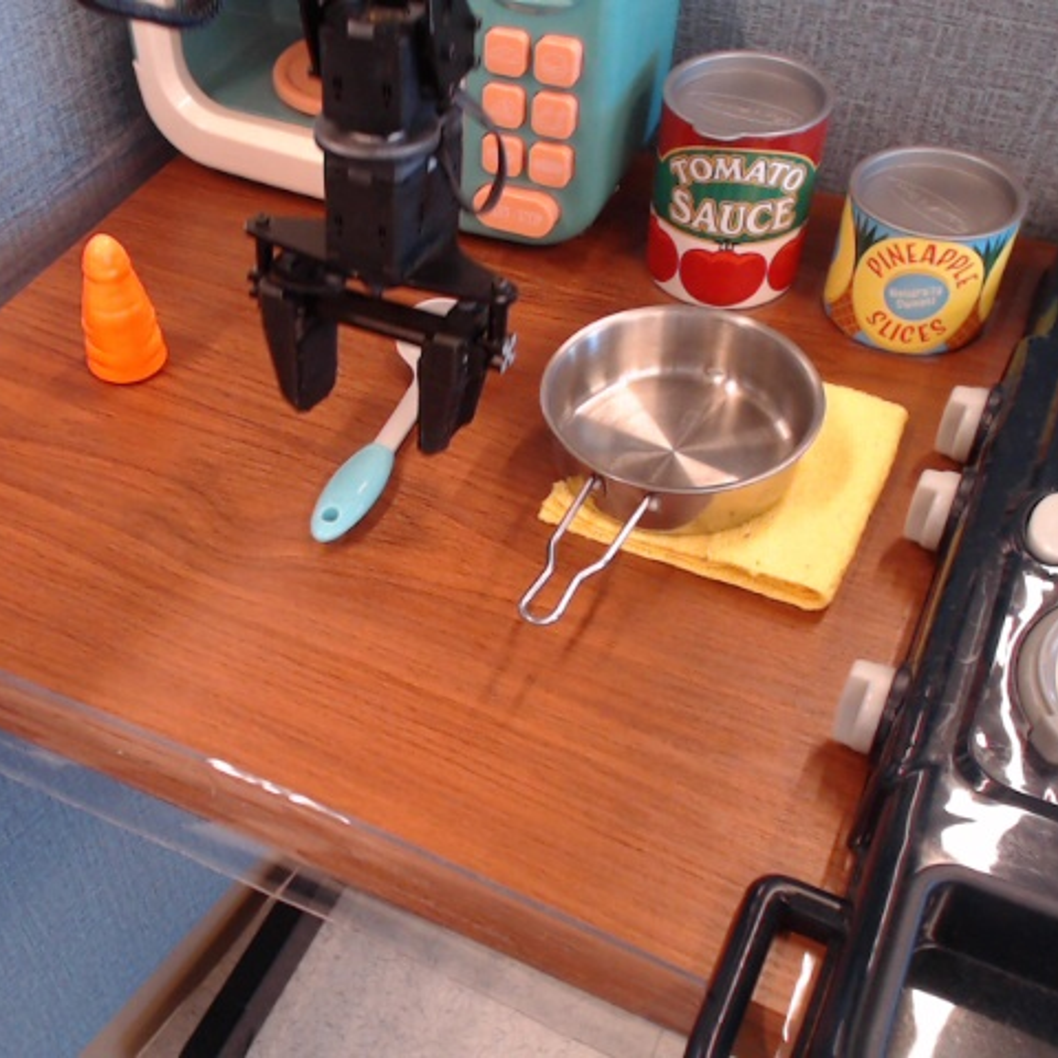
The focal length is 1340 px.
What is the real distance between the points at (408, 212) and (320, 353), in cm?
8.0
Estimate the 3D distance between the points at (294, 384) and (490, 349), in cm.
8.0
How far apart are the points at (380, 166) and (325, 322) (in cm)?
8.4
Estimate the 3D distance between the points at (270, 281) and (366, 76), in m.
0.087
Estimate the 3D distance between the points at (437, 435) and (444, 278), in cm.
5.6
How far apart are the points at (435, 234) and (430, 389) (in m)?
0.052
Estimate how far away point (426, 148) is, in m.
0.412
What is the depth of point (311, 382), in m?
0.491
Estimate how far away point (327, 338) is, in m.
0.491
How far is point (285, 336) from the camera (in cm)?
46.9
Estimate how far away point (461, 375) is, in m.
0.444
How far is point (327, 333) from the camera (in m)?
0.490
